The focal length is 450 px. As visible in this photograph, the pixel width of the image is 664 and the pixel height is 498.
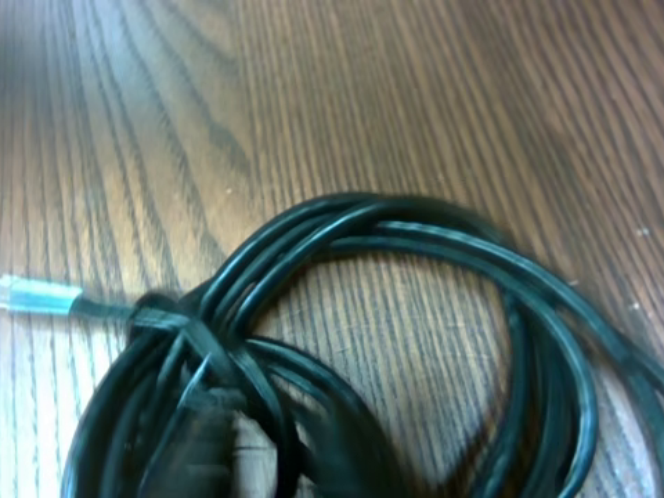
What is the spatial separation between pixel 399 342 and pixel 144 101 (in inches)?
5.20

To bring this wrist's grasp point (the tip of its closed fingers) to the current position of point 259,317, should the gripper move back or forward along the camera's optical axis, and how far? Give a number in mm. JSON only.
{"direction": "forward", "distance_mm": 37}

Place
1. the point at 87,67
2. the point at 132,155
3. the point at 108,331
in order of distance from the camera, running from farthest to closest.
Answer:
the point at 87,67, the point at 132,155, the point at 108,331

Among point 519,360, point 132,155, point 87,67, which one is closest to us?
point 519,360

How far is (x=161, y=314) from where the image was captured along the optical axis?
13.1cm

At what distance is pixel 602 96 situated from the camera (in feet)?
0.46

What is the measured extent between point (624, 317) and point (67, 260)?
168 mm

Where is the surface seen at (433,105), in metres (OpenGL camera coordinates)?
(0.032, 0.046, -0.148)

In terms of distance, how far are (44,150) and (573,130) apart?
0.618 ft

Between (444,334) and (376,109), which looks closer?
(444,334)

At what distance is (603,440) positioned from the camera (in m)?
0.11

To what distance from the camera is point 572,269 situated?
0.12 m

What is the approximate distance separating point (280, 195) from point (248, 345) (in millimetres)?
49

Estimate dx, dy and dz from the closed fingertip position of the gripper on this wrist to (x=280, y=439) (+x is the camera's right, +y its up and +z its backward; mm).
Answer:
(-3, -14, -19)

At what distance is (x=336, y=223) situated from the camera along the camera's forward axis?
131 mm

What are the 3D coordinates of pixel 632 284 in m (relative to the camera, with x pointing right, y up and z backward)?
(0.075, -0.009, -0.120)

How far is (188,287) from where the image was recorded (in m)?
0.14

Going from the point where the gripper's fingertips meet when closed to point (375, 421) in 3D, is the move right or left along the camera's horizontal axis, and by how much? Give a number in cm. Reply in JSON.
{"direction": "right", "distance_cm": 2.1}

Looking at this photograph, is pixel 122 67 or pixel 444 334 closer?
pixel 444 334

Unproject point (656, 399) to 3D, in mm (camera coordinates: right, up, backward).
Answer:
(74, -34, -111)

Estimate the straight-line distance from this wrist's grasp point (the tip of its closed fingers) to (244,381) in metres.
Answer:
0.03

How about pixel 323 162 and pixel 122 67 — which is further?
pixel 122 67

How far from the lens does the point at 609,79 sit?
141 millimetres

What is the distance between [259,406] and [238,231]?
2.16 inches

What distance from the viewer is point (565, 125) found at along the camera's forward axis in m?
0.14

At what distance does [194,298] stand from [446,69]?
11.0 centimetres

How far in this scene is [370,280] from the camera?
0.429 feet
